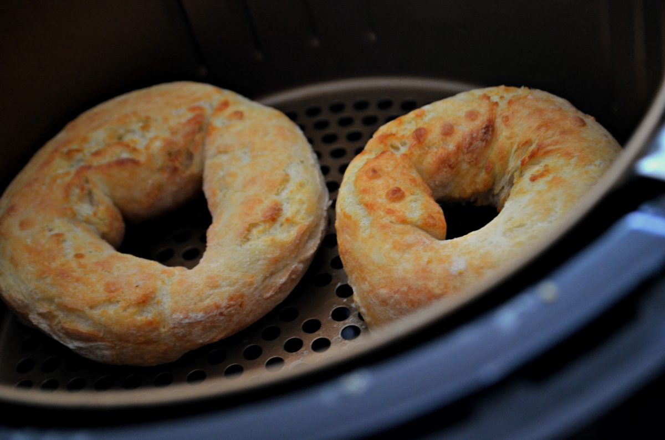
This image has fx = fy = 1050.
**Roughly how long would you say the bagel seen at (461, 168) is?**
About 0.095 m.

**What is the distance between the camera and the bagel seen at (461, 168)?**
About 0.372 m.

